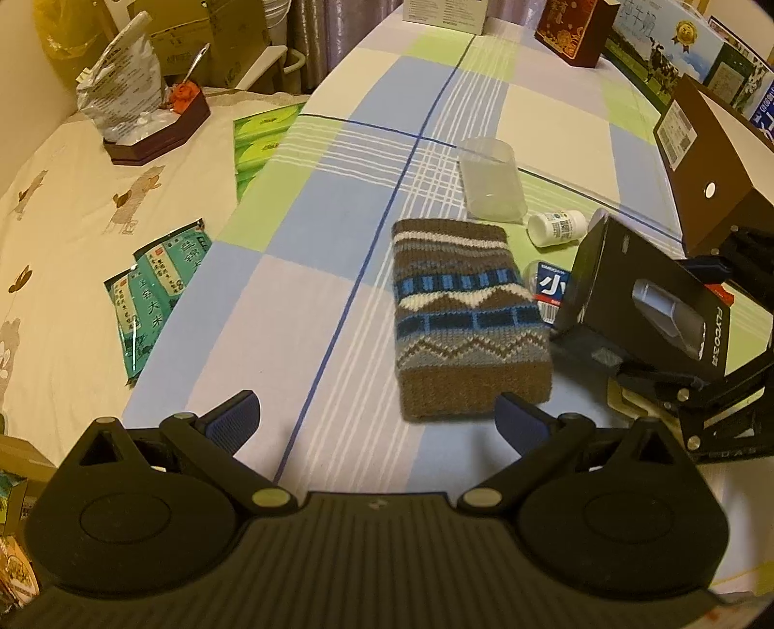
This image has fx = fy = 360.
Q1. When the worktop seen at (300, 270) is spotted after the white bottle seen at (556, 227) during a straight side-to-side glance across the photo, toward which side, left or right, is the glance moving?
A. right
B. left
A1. B

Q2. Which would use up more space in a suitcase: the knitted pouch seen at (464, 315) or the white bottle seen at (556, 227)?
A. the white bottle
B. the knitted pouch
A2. B

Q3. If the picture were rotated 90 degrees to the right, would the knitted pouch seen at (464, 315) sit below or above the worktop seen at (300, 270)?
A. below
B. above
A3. A

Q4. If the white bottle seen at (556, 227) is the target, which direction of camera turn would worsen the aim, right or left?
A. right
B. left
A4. B

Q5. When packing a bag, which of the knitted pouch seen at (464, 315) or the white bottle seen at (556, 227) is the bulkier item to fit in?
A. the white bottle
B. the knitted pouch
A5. B

